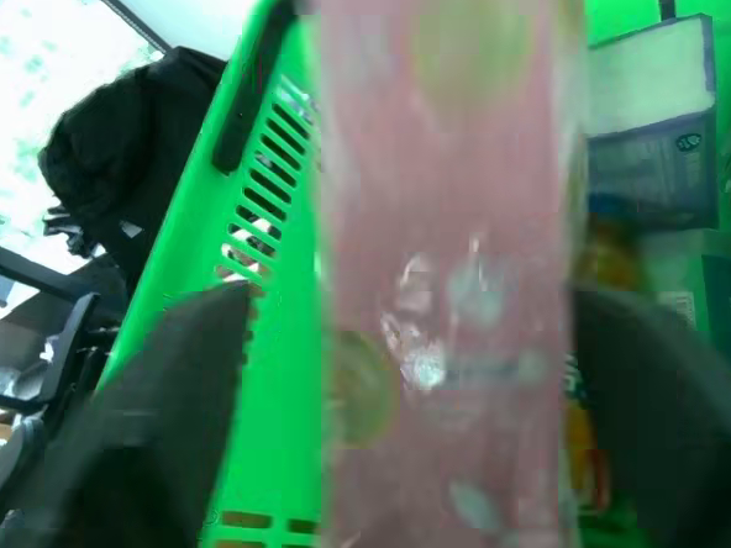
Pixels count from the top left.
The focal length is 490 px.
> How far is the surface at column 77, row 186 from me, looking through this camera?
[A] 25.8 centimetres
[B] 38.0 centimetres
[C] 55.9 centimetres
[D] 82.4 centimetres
[D] 82.4 centimetres
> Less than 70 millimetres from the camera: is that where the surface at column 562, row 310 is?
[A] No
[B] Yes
[A] No
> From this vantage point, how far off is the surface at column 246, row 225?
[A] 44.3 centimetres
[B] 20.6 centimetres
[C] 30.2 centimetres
[C] 30.2 centimetres
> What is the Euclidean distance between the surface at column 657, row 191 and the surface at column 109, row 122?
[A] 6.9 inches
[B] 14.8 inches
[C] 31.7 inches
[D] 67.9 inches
[C] 31.7 inches
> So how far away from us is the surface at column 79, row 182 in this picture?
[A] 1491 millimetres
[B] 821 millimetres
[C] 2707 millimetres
[B] 821 millimetres
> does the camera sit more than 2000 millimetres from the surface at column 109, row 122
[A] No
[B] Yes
[A] No
